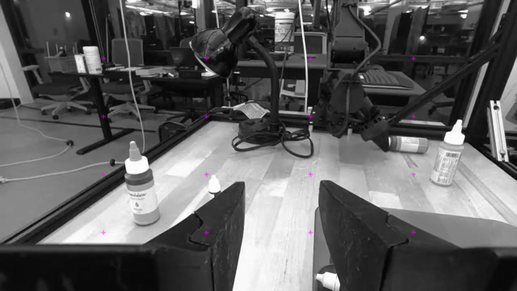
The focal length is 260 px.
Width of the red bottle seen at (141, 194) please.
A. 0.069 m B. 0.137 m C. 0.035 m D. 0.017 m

C. 0.035 m

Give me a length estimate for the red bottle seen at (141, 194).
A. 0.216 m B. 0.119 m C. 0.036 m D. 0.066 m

B. 0.119 m

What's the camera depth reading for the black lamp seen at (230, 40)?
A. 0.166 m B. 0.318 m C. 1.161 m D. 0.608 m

D. 0.608 m

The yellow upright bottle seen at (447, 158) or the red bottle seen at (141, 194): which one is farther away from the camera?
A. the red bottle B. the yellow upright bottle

B. the yellow upright bottle

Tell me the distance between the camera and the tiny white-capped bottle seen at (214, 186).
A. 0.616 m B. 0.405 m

B. 0.405 m

